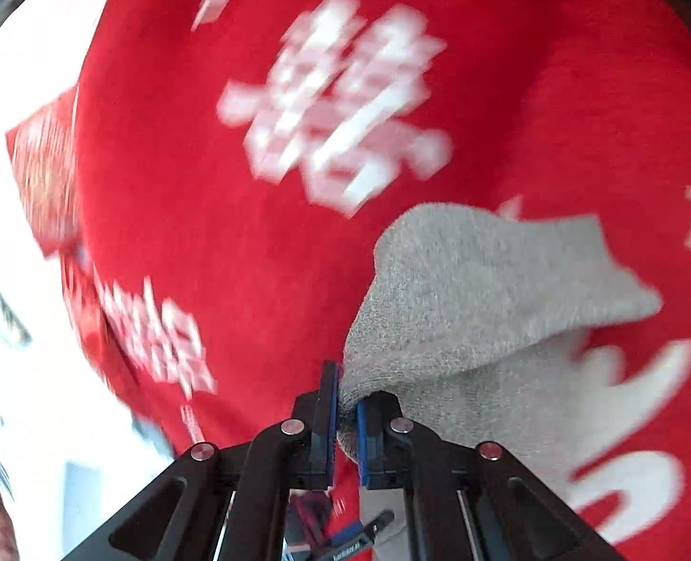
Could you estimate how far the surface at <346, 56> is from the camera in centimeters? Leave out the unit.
19.6
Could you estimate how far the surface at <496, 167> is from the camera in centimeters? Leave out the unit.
23.1
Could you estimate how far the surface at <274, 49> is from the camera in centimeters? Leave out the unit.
19.9
